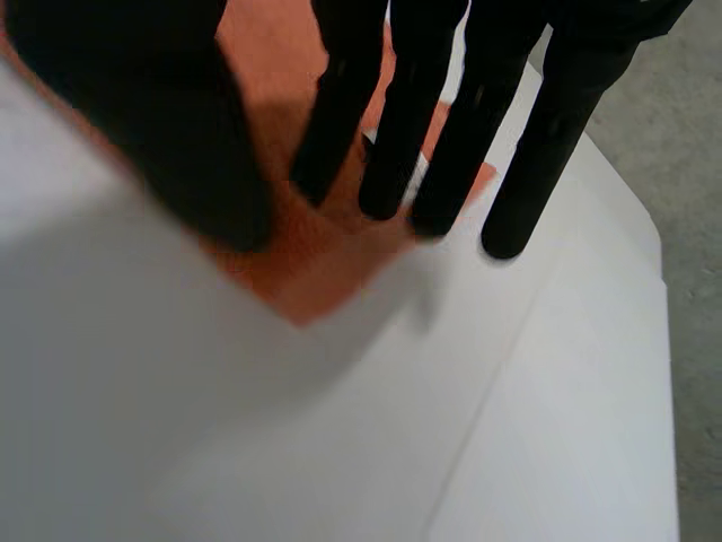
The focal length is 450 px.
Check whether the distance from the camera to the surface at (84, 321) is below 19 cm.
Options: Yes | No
Yes
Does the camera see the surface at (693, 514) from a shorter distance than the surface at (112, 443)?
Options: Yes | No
No
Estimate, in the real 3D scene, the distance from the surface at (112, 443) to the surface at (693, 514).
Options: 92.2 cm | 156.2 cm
92.2 cm
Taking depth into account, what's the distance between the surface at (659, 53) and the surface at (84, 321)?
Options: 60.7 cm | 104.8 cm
60.7 cm
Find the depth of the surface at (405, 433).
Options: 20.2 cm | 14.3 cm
14.3 cm
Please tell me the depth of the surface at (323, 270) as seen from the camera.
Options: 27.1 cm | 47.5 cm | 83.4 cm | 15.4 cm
15.4 cm
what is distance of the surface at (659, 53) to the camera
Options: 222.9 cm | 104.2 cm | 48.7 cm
48.7 cm
